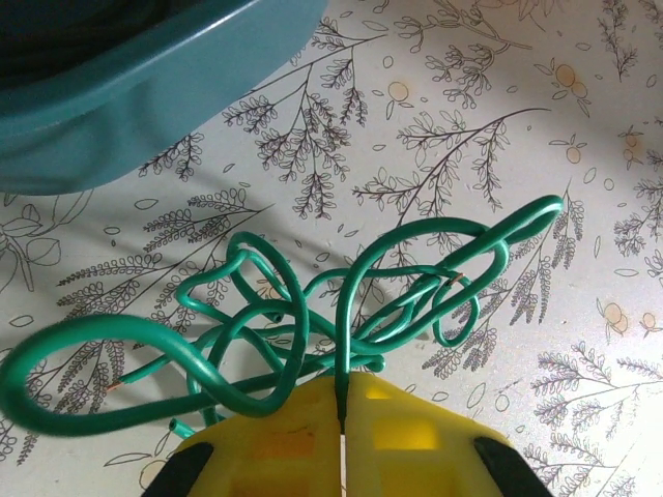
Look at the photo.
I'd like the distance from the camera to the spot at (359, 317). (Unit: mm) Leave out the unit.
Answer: 141
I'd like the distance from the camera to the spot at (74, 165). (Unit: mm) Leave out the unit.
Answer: 97
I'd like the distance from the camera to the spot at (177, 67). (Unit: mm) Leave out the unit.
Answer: 81
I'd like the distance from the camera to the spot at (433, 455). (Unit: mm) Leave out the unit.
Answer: 60
